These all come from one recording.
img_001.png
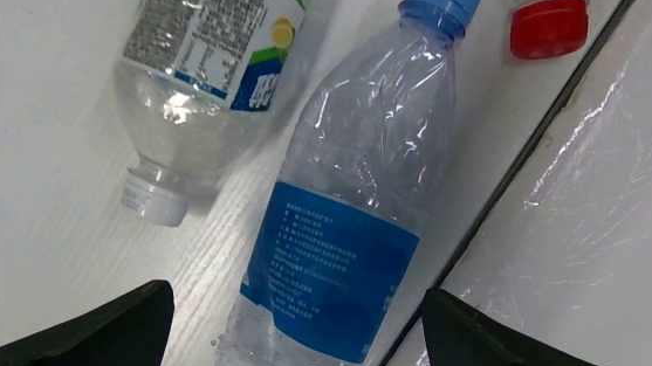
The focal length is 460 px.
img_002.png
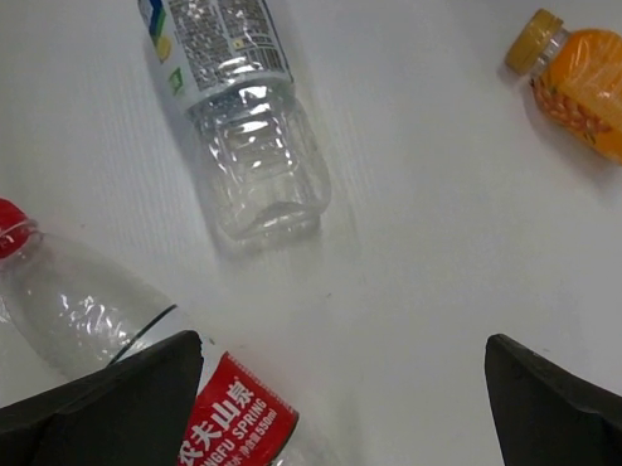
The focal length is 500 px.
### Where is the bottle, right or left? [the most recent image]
right

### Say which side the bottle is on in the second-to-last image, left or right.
left

